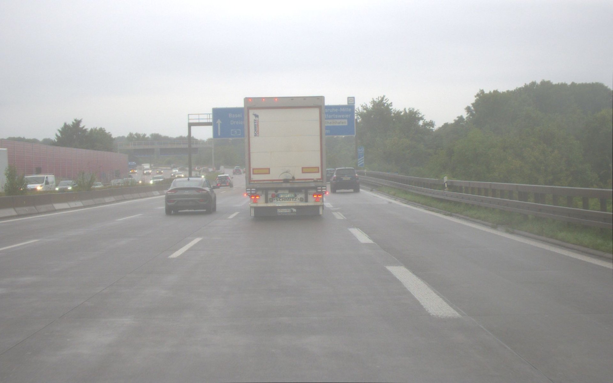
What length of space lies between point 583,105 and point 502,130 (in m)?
12.1

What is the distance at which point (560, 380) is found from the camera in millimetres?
8079

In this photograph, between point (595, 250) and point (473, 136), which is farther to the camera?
point (473, 136)

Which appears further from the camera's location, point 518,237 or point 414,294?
point 518,237

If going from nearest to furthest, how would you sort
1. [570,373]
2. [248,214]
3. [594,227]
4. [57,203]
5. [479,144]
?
[570,373] < [594,227] < [248,214] < [57,203] < [479,144]

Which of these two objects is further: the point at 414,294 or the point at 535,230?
the point at 535,230

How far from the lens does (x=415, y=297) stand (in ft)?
43.5

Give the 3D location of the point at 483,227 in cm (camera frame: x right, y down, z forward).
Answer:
(484, 106, 2953)

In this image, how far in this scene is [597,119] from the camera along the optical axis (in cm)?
7372

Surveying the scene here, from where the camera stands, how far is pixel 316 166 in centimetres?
3423

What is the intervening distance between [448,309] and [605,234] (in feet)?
35.2

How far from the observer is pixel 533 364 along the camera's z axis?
870cm

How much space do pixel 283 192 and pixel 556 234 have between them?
12367mm

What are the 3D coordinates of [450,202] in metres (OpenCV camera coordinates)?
(5.69, 0.56, 42.57)

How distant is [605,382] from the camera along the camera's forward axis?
26.1ft

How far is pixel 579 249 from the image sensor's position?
836 inches

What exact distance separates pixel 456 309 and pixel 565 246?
34.1 feet

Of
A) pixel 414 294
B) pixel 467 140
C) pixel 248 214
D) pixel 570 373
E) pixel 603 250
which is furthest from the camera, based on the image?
pixel 467 140

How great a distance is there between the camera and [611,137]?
7236cm

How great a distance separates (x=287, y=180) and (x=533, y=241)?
39.7ft

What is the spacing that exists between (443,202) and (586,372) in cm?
3516

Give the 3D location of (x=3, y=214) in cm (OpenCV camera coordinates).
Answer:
(-1103, 99, 4011)

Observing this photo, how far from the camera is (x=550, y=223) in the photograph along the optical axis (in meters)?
25.9
